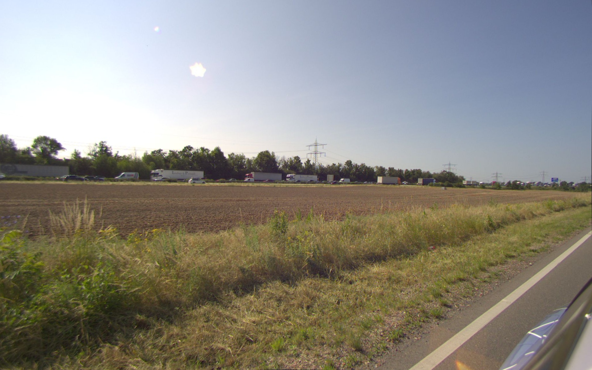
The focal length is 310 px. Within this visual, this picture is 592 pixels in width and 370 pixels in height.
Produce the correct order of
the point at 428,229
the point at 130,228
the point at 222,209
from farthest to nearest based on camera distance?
the point at 222,209
the point at 130,228
the point at 428,229

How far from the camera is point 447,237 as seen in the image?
8751mm

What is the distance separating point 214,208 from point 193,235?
839 cm

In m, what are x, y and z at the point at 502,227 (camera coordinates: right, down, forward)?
(7.82, 1.66, 11.40)

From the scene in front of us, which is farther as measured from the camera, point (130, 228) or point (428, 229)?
point (130, 228)

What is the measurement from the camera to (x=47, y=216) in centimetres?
1221

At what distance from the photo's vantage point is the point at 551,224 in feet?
40.2

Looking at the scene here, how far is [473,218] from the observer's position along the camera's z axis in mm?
10720

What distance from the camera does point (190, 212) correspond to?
14804mm

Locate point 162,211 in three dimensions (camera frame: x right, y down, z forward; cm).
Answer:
(-631, 141, 1490)

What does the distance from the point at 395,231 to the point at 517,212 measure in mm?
9833

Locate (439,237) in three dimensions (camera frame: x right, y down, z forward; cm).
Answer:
(406, 148, 840)

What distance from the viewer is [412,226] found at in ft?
29.5

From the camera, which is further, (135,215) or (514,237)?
(135,215)

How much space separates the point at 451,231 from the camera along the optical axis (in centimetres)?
888

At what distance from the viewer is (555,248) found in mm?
7390

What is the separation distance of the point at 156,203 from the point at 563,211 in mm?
25178

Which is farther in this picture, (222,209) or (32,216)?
(222,209)

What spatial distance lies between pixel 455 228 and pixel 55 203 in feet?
71.2

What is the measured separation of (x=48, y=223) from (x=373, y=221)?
1072 cm

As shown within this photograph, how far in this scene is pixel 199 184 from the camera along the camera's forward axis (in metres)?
72.4

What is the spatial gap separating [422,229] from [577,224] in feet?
26.9

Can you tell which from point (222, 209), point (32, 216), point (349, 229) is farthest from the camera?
point (222, 209)
